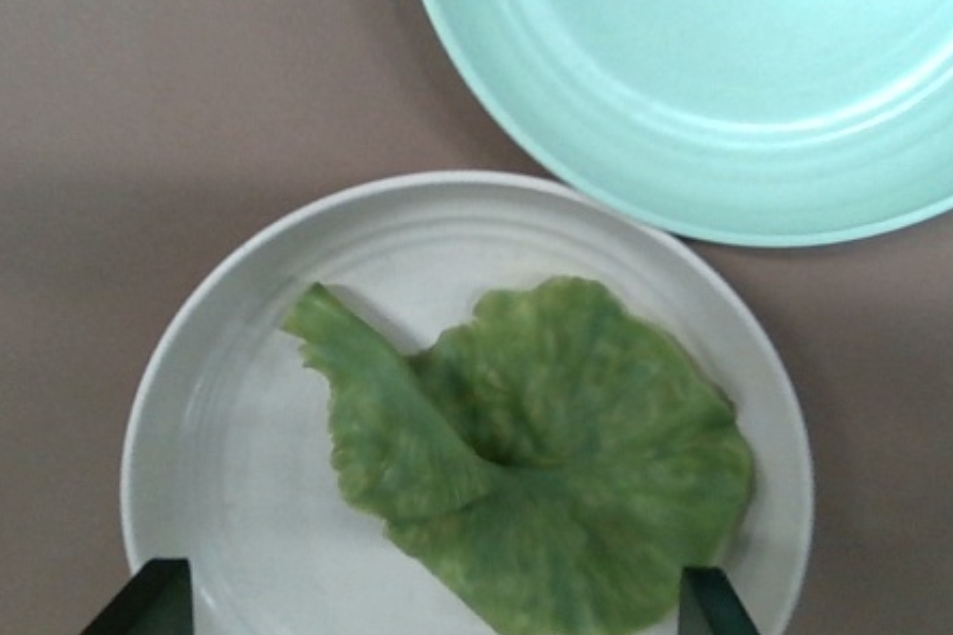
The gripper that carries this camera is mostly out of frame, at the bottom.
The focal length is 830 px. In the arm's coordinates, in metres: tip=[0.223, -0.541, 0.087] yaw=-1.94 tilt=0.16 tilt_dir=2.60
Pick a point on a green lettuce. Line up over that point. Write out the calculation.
Green lettuce: pixel (552, 454)
Spot straight below the gripper: (458, 458)
Error right in the image ≈ 0.026 m
Error up in the image ≈ -0.004 m
Image right, in the arm's axes = (cos(yaw), sin(yaw)) = (cos(-1.94), sin(-1.94)) = (-0.361, -0.933)
Image up, in the arm's axes = (-sin(yaw), cos(yaw)) = (0.933, -0.361)
Move = error right * image right + error up * image up = 0.026 * (-0.361, -0.933) + (-0.004) * (0.933, -0.361) = (-0.013, -0.023) m
New position = tip + move = (0.223, -0.541) + (-0.013, -0.023) = (0.210, -0.564) m
Distance to move = sqrt((-0.013)^2 + (-0.023)^2) = 0.026 m
Lined up before moving (within 0.02 m)? 0.026 >= 0.02, so no
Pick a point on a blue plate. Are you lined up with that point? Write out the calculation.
Blue plate: pixel (774, 5)
Spot straight below the gripper: (458, 458)
Error right in the image ≈ 0.084 m
Error up in the image ≈ 0.118 m
Image right, in the arm's axes = (cos(yaw), sin(yaw)) = (cos(-1.94), sin(-1.94)) = (-0.361, -0.933)
Image up, in the arm's axes = (-sin(yaw), cos(yaw)) = (0.933, -0.361)
Move = error right * image right + error up * image up = 0.084 * (-0.361, -0.933) + 0.118 * (0.933, -0.361) = (0.080, -0.121) m
New position = tip + move = (0.223, -0.541) + (0.080, -0.121) = (0.303, -0.662) m
Distance to move = sqrt(0.080^2 + (-0.121)^2) = 0.145 m
Lined up (within 0.02 m)? 0.145 >= 0.02, so no
